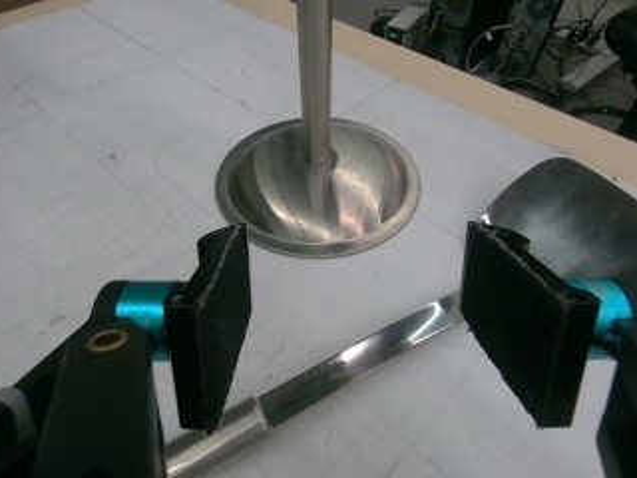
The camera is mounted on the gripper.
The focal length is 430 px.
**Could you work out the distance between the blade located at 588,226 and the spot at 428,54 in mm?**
1600 mm or so.

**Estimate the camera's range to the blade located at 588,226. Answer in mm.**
Depth: 253 mm.

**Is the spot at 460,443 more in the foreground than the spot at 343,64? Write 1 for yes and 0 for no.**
1

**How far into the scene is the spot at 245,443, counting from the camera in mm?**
It's about 190 mm away.

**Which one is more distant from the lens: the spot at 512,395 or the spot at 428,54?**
The spot at 428,54 sits farther back.

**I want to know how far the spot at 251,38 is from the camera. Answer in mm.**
It's roughly 468 mm from the lens.

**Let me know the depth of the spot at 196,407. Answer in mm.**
71 mm.

